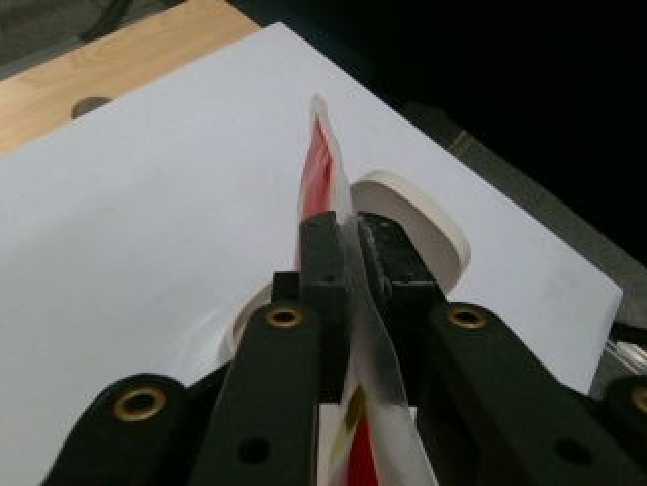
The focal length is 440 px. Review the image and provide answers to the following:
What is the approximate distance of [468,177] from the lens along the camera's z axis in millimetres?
491

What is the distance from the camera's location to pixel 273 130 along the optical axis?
17.39 inches

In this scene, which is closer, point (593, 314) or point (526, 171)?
point (593, 314)

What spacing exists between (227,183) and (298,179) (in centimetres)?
6.8

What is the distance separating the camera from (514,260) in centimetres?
45.2

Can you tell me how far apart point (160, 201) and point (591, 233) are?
1.475m

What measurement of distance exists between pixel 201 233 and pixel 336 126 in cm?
19.8

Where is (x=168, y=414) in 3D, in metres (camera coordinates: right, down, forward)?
(-0.020, 0.022, 0.057)

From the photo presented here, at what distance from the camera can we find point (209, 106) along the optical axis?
0.431m

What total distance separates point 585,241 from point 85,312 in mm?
1505

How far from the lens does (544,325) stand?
16.74 inches

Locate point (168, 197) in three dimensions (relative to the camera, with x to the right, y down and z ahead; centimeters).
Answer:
(-13.3, -3.9, 36.9)

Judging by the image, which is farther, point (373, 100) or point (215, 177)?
point (373, 100)

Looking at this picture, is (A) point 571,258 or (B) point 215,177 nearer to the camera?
(B) point 215,177

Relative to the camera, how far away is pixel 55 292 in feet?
0.996

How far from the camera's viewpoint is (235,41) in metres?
0.518

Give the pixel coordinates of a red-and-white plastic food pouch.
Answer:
(320, 167)

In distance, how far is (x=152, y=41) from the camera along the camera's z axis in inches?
18.90
